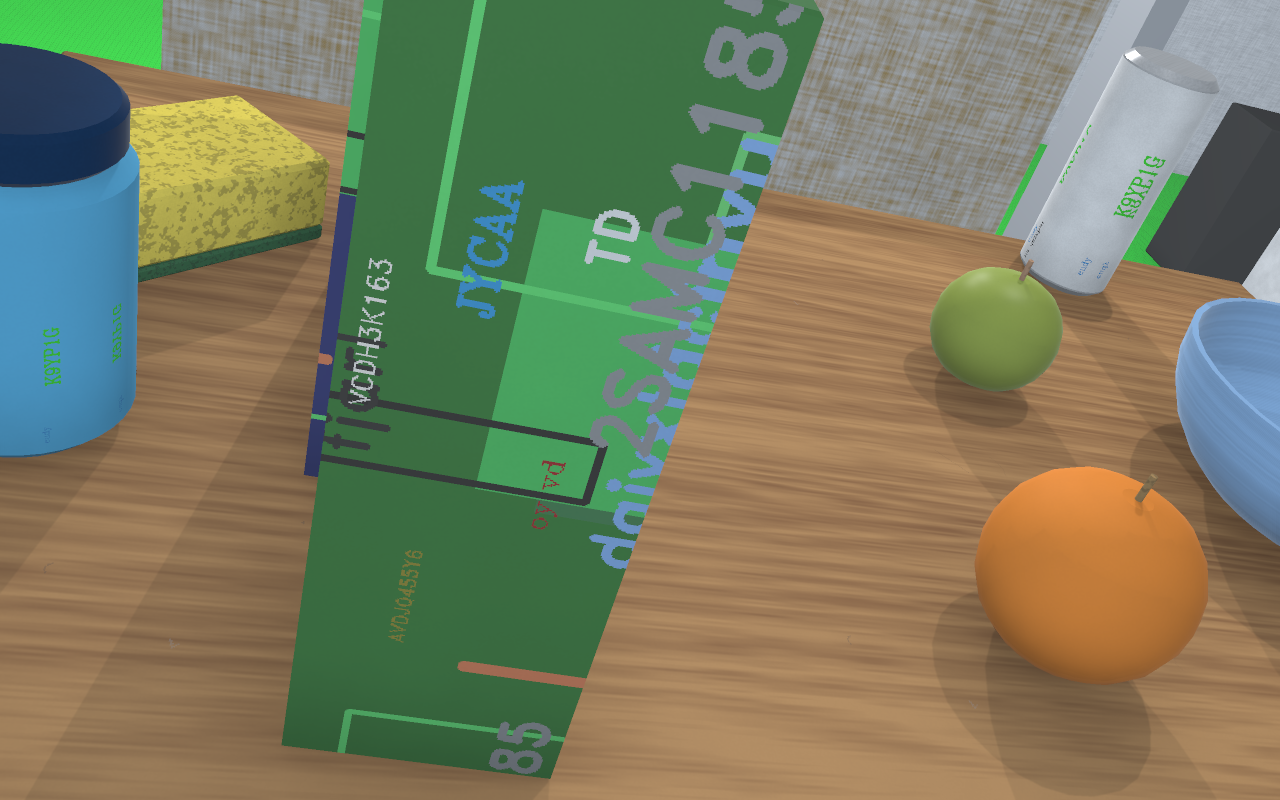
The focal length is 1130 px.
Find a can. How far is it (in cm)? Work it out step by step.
Position in the image: (1118, 169)
Edges: (1073, 149), (1158, 193)
Span in pixels = √((1158 - 1073)² + (193 - 149)²) = 96 px
Real span ≈ 5.2 cm
Depth = focal length · real span / span in pixels = 1130 · 5.2 / 96 = 61.2 cm
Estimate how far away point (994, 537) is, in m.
0.38
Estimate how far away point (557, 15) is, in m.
0.18
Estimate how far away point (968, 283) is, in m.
0.52
